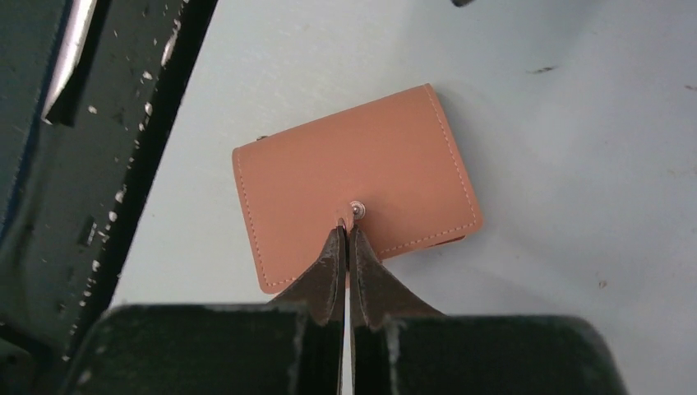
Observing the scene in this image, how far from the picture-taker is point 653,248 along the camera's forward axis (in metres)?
0.18

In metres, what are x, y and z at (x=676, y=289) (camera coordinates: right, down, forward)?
(0.169, 0.048, 0.182)

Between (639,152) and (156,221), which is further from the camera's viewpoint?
(156,221)

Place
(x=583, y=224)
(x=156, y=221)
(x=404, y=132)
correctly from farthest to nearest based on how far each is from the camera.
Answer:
(x=156, y=221) > (x=583, y=224) > (x=404, y=132)

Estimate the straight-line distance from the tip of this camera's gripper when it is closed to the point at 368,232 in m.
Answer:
0.01

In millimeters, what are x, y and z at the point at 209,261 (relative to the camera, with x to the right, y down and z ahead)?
(-83, 37, 205)

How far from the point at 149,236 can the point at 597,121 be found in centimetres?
25.1

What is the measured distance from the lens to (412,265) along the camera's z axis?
0.636 feet

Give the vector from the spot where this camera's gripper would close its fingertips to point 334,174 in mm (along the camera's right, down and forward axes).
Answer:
(-6, -27, 13)

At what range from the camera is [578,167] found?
0.588 ft

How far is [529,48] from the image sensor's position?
174mm

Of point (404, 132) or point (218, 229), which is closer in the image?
point (404, 132)

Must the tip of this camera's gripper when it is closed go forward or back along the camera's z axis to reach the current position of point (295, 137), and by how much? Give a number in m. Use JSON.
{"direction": "forward", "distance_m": 0.019}

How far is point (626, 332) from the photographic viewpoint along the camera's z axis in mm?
188

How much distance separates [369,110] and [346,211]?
1.91 inches

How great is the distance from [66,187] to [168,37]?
106mm

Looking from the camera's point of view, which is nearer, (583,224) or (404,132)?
(404,132)

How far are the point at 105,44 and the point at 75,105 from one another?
39 millimetres

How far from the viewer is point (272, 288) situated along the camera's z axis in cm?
15.9

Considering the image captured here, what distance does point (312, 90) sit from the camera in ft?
0.61

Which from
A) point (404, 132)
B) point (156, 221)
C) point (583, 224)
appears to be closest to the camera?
point (404, 132)

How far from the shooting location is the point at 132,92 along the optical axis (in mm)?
194

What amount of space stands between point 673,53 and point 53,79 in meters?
0.32

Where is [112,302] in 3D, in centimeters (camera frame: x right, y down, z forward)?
(-14.6, 6.4, 21.5)

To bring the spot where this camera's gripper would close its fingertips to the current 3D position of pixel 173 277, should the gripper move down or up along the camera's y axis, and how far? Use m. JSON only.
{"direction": "down", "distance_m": 0.030}

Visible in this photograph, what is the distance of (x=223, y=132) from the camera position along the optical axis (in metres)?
0.19

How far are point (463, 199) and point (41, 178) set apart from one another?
0.773 feet
